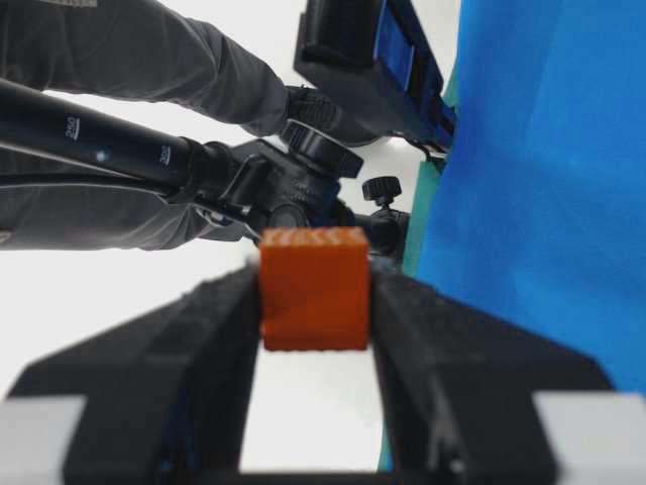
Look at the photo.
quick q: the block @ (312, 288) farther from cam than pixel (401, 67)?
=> No
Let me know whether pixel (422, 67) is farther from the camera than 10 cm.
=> Yes
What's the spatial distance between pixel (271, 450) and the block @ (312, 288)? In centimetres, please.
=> That's roughly 127.6 cm.
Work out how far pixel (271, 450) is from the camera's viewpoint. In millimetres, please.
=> I'd estimate 1355 mm.
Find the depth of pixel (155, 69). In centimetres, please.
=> About 88.8 cm.
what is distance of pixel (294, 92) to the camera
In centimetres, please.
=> 145.3 cm or so.
